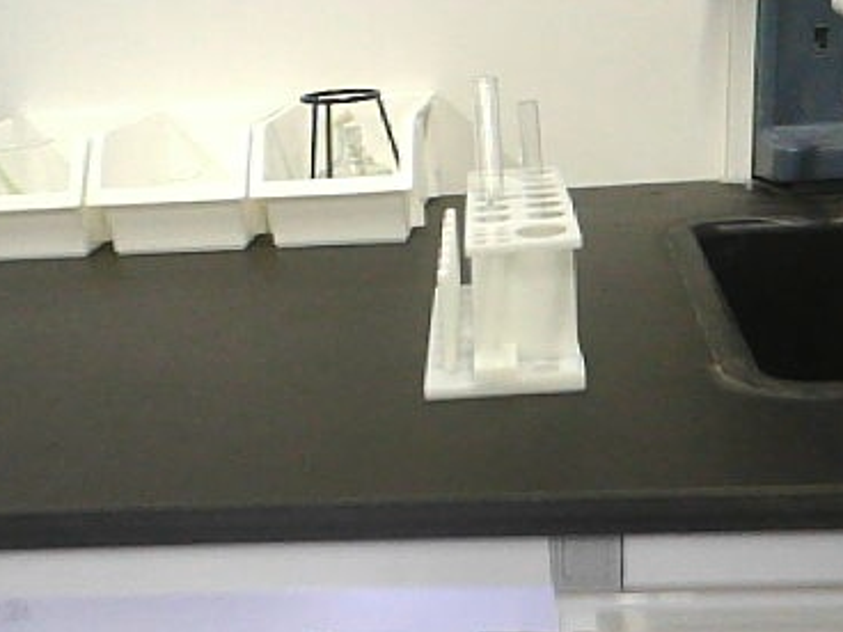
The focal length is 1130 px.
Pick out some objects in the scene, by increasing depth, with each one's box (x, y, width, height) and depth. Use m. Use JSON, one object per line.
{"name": "white test tube rack", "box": [424, 121, 162, 280], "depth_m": 0.695}
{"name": "white plastic tray", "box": [250, 94, 188, 153], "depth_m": 1.068}
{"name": "black metal ring stand", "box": [300, 87, 101, 92], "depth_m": 1.093}
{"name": "white plastic tray", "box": [87, 105, 179, 149], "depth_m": 1.247}

